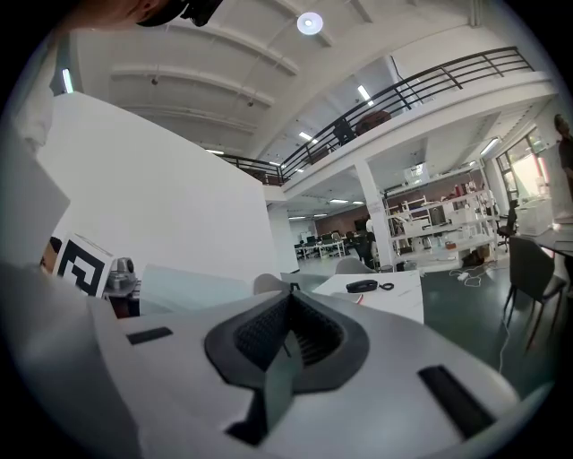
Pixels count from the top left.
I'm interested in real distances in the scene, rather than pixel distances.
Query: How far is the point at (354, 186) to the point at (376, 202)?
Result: 8.4 feet
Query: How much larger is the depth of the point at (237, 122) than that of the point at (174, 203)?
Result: 11.7 feet
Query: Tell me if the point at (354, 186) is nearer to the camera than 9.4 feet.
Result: No
